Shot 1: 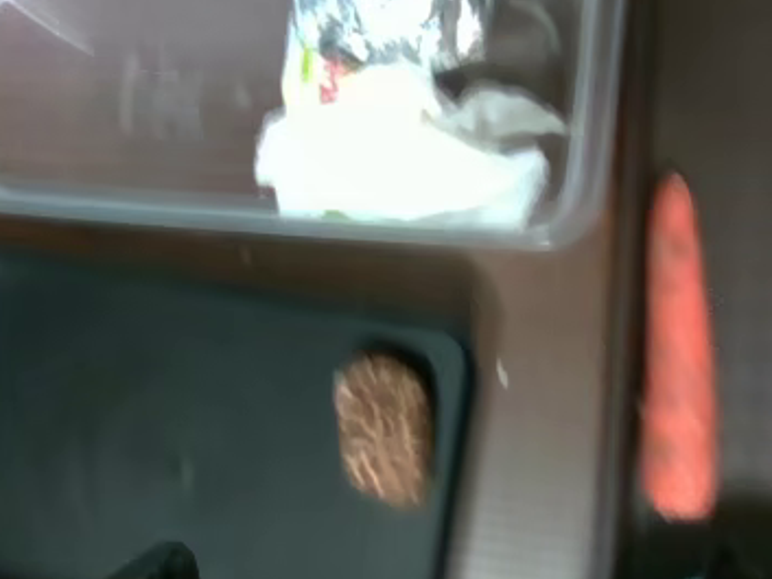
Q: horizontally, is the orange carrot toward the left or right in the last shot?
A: right
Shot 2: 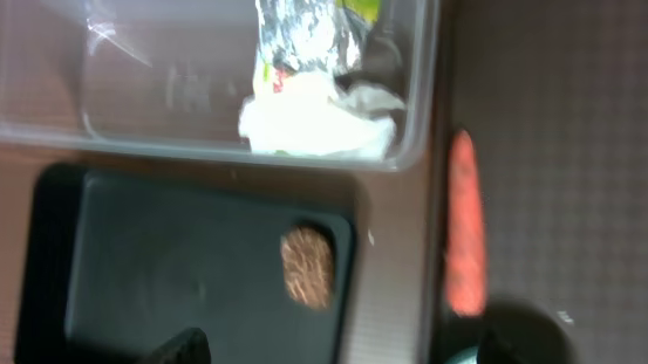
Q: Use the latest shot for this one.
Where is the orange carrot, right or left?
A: right
